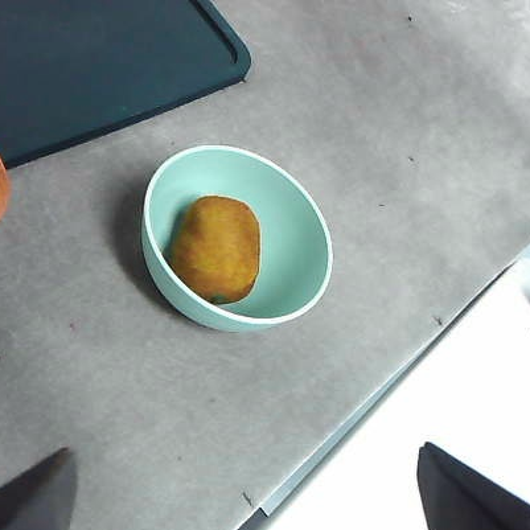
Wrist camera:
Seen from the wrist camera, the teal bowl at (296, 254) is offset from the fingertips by 3 centimetres to the right.
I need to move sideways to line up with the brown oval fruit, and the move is 2 centimetres to the left.
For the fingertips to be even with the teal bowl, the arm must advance 28 centimetres.
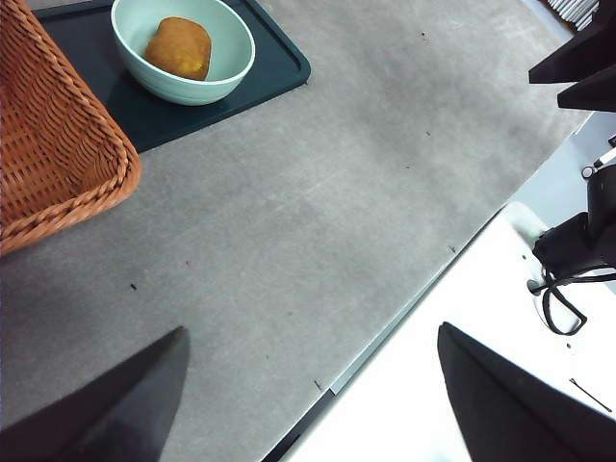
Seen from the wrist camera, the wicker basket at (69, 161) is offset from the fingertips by 18 centimetres to the left.
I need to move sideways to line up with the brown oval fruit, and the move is 12 centimetres to the left.
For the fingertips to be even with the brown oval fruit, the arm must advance 31 centimetres.
